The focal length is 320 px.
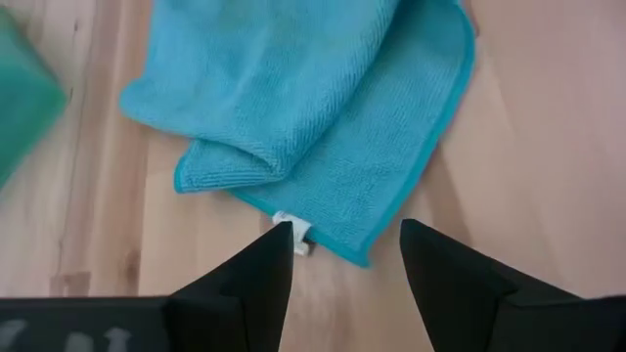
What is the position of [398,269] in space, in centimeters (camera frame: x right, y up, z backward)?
(3.9, -4.3, -14.9)

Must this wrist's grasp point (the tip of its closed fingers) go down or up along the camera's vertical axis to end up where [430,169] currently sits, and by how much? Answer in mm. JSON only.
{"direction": "up", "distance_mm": 24}

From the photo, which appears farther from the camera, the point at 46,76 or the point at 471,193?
the point at 46,76

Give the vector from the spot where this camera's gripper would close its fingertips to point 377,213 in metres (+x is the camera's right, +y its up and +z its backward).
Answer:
(0.020, 0.002, -0.046)

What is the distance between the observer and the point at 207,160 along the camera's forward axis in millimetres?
173

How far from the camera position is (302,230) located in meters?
0.16

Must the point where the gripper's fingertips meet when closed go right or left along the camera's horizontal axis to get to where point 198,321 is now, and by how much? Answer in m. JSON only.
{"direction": "left", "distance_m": 0.026}

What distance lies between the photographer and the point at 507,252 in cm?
13.6

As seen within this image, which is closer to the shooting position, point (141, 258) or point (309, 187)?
point (309, 187)

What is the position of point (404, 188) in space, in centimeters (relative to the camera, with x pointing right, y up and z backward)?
(4.3, -0.5, -15.5)

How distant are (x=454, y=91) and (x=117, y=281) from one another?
23.1 centimetres

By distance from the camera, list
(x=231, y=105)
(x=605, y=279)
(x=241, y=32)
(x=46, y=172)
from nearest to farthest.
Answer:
(x=605, y=279)
(x=231, y=105)
(x=241, y=32)
(x=46, y=172)

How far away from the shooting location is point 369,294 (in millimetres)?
150

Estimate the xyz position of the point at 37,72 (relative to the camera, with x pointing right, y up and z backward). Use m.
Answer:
(-0.237, 0.090, -0.267)

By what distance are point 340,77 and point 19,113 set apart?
0.911 ft

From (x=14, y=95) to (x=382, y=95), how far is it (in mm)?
290

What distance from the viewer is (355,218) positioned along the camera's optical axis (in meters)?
0.16

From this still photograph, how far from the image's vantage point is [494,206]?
0.14 meters

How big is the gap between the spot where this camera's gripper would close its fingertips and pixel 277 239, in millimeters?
29

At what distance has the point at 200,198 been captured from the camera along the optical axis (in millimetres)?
199

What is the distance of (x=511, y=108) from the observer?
0.15 metres

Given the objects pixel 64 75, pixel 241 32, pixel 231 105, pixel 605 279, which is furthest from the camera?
pixel 64 75

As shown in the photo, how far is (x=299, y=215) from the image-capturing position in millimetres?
167

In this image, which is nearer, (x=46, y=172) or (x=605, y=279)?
(x=605, y=279)

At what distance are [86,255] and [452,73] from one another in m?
0.26

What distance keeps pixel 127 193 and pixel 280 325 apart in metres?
0.18

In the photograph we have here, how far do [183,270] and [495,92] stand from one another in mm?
198
